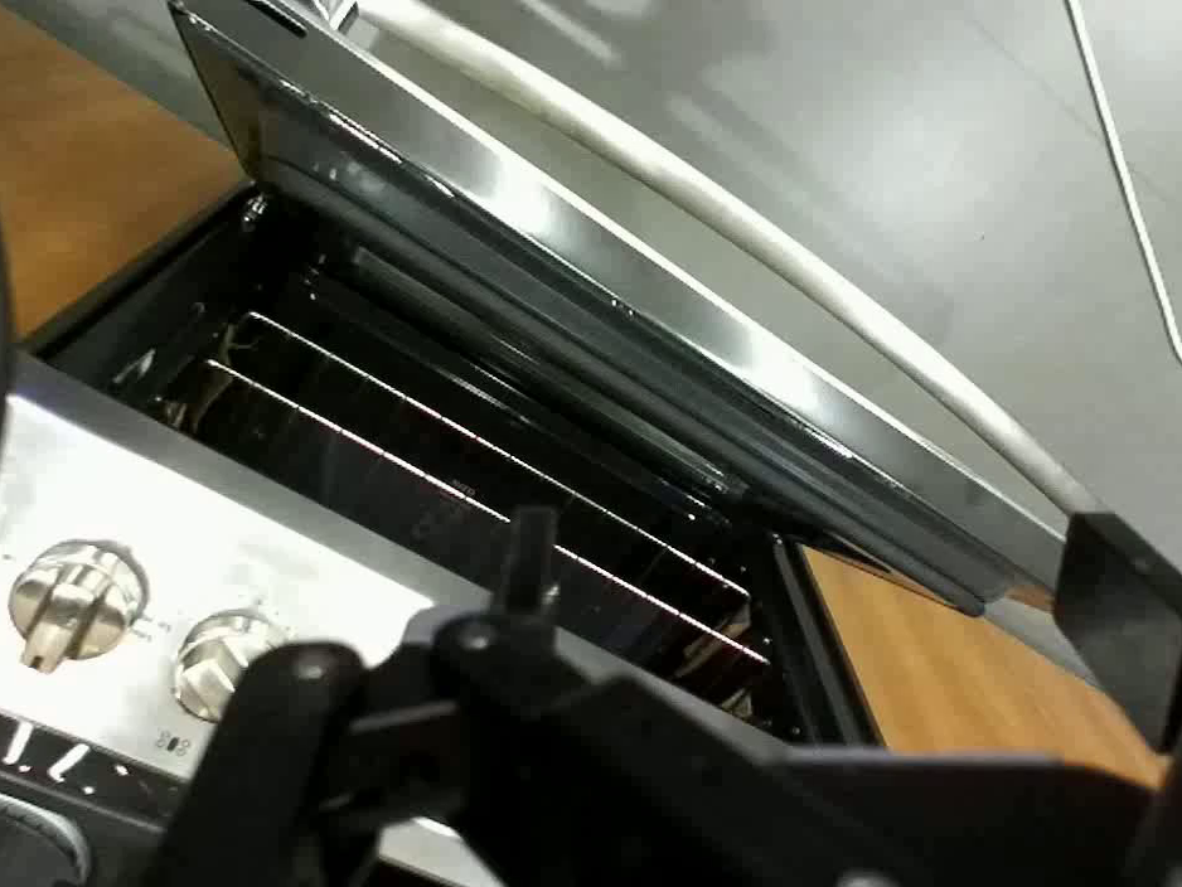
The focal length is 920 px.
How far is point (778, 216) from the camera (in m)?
1.32
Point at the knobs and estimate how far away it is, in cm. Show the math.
Pixel: (77, 597)
Edges: (60, 543), (96, 657)
Size in pixels = √((96 - 60)² + (657 - 543)²) = 120 px
Real size ≈ 5.3 cm
Depth = focal length · real size / size in pixels = 920 · 5.3 / 120 = 40.6 cm
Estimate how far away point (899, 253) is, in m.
1.36
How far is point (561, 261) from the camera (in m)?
0.51
